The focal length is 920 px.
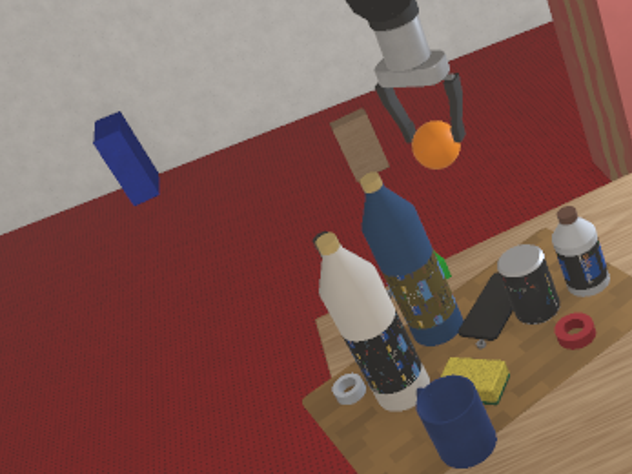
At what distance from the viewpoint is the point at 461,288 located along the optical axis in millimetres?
1567

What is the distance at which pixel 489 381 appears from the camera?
132.4cm

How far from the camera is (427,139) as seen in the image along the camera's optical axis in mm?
1444

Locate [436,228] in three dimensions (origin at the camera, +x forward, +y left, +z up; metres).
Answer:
(2.960, -0.393, 0.025)

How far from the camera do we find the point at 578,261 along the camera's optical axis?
4.541 ft

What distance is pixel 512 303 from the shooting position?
1419 millimetres

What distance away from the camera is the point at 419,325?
4.796 ft

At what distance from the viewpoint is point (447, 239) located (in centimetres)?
288.9

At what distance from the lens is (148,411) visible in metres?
2.838

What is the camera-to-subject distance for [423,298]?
1.426m
